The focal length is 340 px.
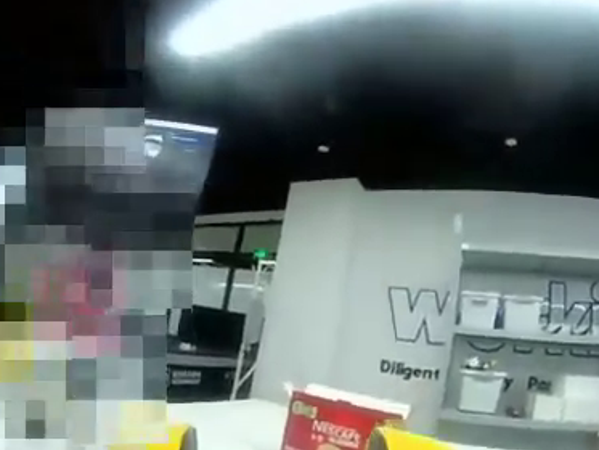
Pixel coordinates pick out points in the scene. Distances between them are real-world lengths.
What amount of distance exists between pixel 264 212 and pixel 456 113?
2823 mm

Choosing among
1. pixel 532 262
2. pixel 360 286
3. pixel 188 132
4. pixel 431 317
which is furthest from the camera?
pixel 360 286

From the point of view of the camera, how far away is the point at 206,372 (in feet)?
8.366

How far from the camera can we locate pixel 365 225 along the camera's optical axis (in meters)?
3.253

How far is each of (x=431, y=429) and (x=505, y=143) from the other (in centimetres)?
237.8

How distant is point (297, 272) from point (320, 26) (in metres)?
2.102

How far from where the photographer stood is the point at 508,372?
7.118 ft

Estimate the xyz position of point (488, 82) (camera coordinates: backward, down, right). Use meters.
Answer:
(-1.893, -0.995, 1.265)

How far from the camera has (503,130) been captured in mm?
2219

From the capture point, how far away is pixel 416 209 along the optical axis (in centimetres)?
310.3

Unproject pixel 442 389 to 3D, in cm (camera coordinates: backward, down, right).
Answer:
(-188.6, 103.6, 95.0)

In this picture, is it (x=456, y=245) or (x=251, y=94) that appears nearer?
(x=456, y=245)

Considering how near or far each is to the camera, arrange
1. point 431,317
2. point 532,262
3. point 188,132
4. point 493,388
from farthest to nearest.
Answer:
point 431,317
point 532,262
point 493,388
point 188,132

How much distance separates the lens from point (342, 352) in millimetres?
2879

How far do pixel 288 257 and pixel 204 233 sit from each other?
81.48 inches

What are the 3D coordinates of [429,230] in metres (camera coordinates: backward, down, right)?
(-2.968, 0.028, 1.191)

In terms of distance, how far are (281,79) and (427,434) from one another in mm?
2980

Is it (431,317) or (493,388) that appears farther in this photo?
(431,317)

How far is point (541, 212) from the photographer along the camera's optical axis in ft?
8.311

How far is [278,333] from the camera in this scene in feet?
9.645

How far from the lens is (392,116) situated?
2.452m

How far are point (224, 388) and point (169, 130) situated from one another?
2.518m
